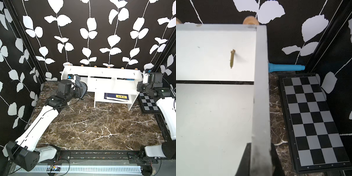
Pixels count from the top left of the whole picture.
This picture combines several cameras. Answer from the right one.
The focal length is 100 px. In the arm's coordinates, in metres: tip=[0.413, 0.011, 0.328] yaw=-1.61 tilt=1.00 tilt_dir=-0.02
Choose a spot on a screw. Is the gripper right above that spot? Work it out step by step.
Screw: at (232, 58)
Where the gripper would land: (264, 147)
Error right in the picture ~ -0.040 m
Error up in the picture ~ 0.094 m
Picture right, in the arm's axes = (cos(yaw), sin(yaw)) = (cos(-1.61), sin(-1.61)) = (-0.039, -0.999)
Picture up, in the arm's axes = (-sin(yaw), cos(yaw)) = (0.999, -0.039)
Move = error right * picture right + error up * picture up = -0.040 * (-0.039, -0.999) + 0.094 * (0.999, -0.039) = (0.095, 0.036) m
Target = tip + move = (0.413, 0.011) + (0.095, 0.036) = (0.508, 0.047) m
Length of the move = sqrt(0.095**2 + 0.036**2) = 0.102 m
Lined up (within 0.02 m)? 0.102 >= 0.02, so no
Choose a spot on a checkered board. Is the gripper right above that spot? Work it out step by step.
Checkered board: at (312, 118)
Where the gripper would land: (264, 147)
Error right in the picture ~ 0.193 m
Error up in the picture ~ 0.103 m
Picture right, in the arm's axes = (cos(yaw), sin(yaw)) = (cos(-1.61), sin(-1.61)) = (-0.039, -0.999)
Picture up, in the arm's axes = (-sin(yaw), cos(yaw)) = (0.999, -0.039)
Move = error right * picture right + error up * picture up = 0.193 * (-0.039, -0.999) + 0.103 * (0.999, -0.039) = (0.095, -0.197) m
Target = tip + move = (0.413, 0.011) + (0.095, -0.197) = (0.508, -0.186) m
Length of the move = sqrt(0.095**2 + (-0.197)**2) = 0.219 m
Lined up (within 0.02 m)? 0.219 >= 0.02, so no
